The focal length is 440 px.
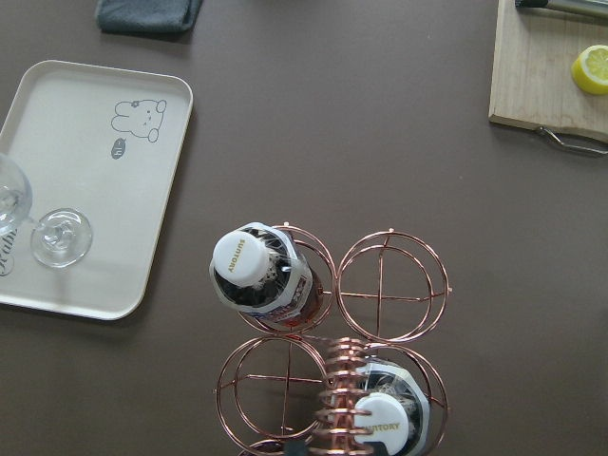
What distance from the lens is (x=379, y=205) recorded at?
0.528 m

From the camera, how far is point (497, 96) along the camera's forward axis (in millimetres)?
558

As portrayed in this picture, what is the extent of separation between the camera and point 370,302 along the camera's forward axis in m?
0.496

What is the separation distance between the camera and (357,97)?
1.867 ft

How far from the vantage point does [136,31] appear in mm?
587

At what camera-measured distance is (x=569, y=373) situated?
1.570 feet

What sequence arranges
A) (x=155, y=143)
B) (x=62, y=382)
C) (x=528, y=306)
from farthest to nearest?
(x=155, y=143)
(x=528, y=306)
(x=62, y=382)

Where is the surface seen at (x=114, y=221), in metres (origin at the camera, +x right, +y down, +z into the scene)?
(-0.222, -0.010, 0.517)

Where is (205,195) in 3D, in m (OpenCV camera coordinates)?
(-0.118, -0.042, 0.529)

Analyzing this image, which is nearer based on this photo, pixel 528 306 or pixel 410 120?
pixel 528 306

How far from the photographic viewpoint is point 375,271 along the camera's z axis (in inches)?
19.95

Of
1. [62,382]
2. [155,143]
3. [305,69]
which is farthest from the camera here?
[305,69]

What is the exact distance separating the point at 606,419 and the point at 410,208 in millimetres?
305

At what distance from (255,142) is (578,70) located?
16.38 inches

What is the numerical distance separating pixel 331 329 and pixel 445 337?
0.413ft

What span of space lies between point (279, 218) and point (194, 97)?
196 mm

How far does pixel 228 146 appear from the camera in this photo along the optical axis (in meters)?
0.547

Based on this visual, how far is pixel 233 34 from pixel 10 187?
353mm

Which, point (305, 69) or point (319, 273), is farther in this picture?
point (305, 69)

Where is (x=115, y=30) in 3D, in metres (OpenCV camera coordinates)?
(-0.252, -0.266, 0.587)

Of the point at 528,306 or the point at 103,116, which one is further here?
the point at 103,116

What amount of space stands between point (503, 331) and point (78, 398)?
1.523 ft

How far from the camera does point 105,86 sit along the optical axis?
0.566m
